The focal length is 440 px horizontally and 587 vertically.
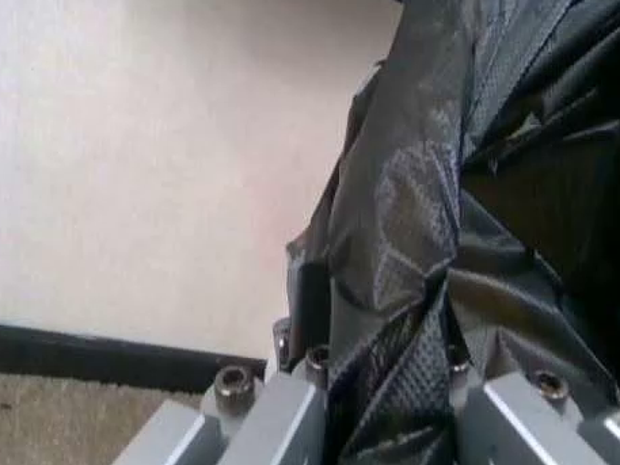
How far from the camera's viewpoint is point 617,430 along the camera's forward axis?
73mm

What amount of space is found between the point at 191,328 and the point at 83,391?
5.12 inches

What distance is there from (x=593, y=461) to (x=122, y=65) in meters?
0.358

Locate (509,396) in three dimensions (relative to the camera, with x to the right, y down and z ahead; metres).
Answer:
(0.037, 0.023, 0.080)

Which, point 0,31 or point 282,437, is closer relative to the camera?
point 282,437

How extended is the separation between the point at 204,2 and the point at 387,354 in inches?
11.76

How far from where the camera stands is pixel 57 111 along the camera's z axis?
1.152 ft

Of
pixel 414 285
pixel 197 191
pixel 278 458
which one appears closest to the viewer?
pixel 278 458

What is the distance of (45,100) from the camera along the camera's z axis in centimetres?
34.5

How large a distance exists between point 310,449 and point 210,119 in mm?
324

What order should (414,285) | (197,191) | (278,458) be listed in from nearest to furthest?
(278,458) < (414,285) < (197,191)

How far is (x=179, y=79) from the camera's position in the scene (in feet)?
1.176

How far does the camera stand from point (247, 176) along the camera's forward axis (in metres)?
0.417

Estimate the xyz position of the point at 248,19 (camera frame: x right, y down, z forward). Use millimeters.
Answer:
(-47, -124, 346)

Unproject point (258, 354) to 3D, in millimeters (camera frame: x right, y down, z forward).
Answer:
(-63, 114, 545)

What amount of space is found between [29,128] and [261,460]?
36.5 cm

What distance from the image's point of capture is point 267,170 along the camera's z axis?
1.366 ft

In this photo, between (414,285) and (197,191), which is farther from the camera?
(197,191)

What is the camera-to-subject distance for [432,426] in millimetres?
90

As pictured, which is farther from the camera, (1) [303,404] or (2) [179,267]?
(2) [179,267]

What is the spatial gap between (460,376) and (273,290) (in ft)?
1.345

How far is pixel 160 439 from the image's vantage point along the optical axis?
0.254ft

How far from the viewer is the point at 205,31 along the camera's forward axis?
344mm
